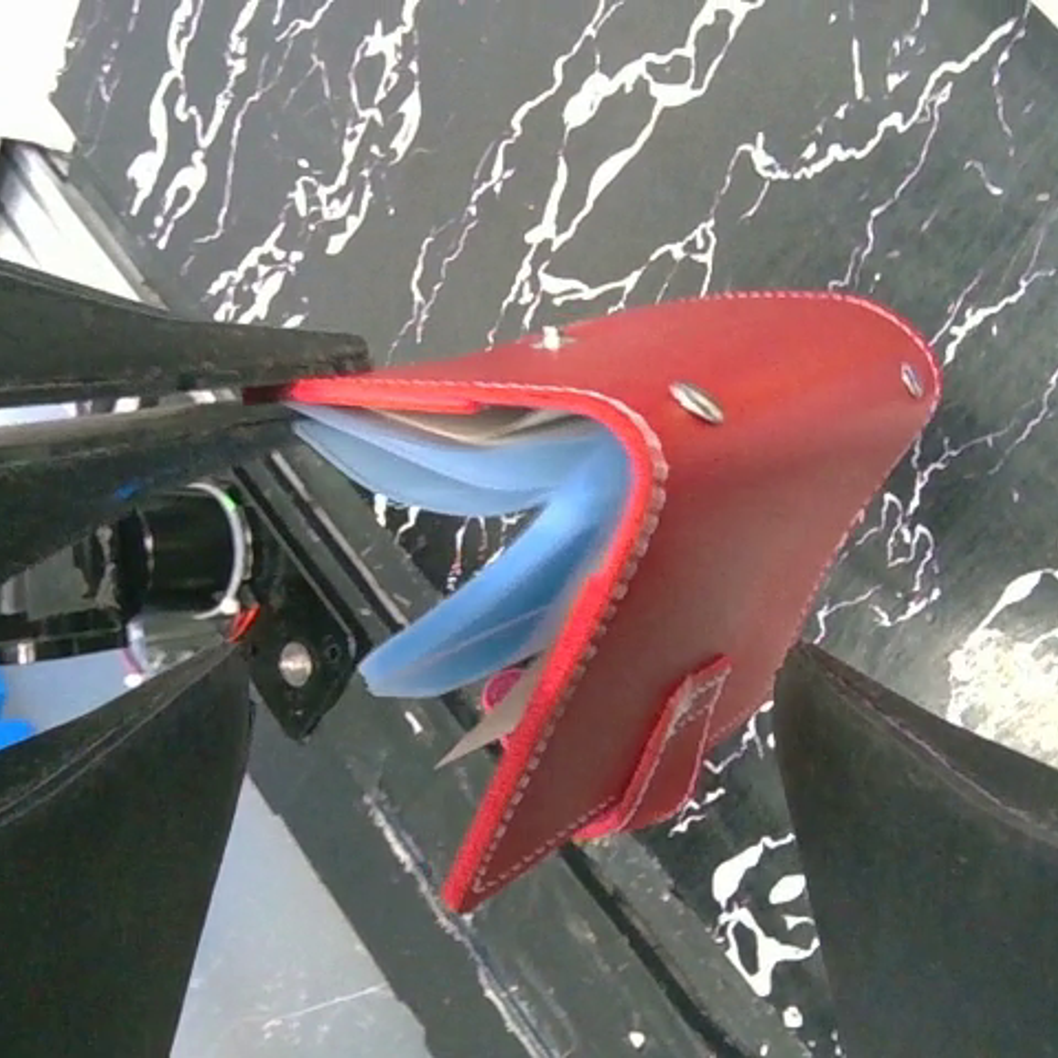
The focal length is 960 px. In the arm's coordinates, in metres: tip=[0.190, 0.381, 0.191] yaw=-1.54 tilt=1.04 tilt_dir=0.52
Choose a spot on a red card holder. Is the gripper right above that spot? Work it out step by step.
Red card holder: pixel (757, 391)
Going straight down, the gripper lands at: (509, 660)
Offset right in the image: about 0.043 m
Offset up in the image: about 0.038 m
Image right, in the arm's axes = (cos(yaw), sin(yaw)) = (cos(-1.54), sin(-1.54)) = (0.031, -1.000)
Image up, in the arm's axes = (-sin(yaw), cos(yaw)) = (1.000, 0.031)
Move = offset right * image right + offset up * image up = 0.043 * (0.031, -1.000) + 0.038 * (1.000, 0.031) = (0.039, -0.042) m
New position = tip + move = (0.190, 0.381) + (0.039, -0.042) = (0.229, 0.339) m
Length of the move = sqrt(0.039^2 + (-0.042)^2) = 0.057 m
Lined up (within 0.02 m)? 0.057 >= 0.02, so no
